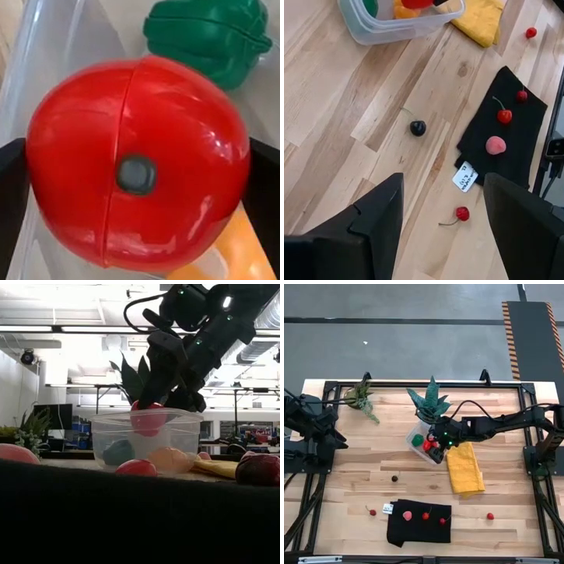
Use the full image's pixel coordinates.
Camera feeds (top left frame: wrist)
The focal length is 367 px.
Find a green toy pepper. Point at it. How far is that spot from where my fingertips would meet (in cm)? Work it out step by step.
Where the fingertips would meet: at (137, 152), depth ≈ 10.9 cm
Green toy pepper: at (208, 29), depth ≈ 15.5 cm
Forward = object depth - fingertip depth = 15.5 - 10.9 = 4.6 cm
Right of the fingertips ≈ 3.4 cm
Down from the fingertips ≈ -4.4 cm
Total distance = √(forward² + right² + down²) = √(4.6² + 3.4² + (-4.4)²) = 7.2 cm
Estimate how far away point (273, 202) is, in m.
0.084
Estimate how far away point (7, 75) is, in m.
0.228
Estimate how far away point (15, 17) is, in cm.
23.8
